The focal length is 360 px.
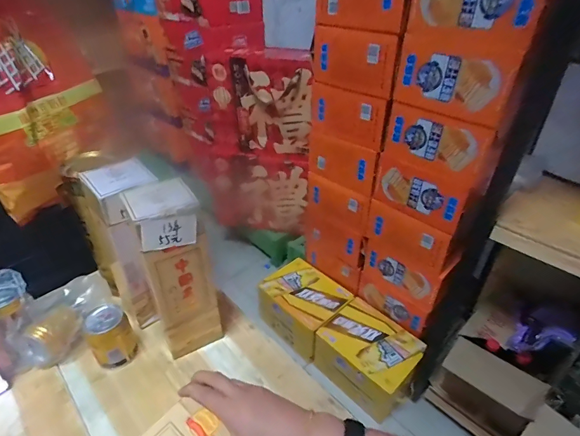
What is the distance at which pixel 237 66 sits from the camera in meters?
1.151

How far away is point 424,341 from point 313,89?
2.585ft

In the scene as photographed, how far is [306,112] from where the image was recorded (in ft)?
3.877

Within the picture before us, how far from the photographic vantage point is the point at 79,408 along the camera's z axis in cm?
53.7

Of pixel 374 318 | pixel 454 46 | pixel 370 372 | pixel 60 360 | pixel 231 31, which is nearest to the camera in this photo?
pixel 60 360

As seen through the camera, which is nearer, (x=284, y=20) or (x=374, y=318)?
(x=374, y=318)

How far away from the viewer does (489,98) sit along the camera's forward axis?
2.181ft

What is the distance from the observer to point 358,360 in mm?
1019

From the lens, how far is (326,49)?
878 mm

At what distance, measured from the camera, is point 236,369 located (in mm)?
590

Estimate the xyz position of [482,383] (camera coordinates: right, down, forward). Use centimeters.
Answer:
(42.6, 36.6, 79.3)

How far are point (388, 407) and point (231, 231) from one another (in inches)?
38.61

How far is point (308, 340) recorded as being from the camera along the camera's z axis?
45.43 inches

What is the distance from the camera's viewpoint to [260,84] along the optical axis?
116.4cm

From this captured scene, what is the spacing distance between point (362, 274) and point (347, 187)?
0.976 feet

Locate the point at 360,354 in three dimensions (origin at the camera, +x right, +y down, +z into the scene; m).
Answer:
(0.205, 0.396, 1.037)

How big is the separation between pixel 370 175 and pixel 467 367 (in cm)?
51.6

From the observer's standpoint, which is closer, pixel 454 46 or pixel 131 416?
pixel 131 416

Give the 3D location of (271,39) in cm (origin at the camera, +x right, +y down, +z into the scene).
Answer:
(-7.7, -73.7, 148.0)

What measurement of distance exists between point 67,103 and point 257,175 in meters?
0.828

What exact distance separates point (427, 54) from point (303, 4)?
738 mm

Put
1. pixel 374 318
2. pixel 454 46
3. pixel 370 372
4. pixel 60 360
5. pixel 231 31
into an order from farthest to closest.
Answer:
1. pixel 231 31
2. pixel 374 318
3. pixel 370 372
4. pixel 454 46
5. pixel 60 360
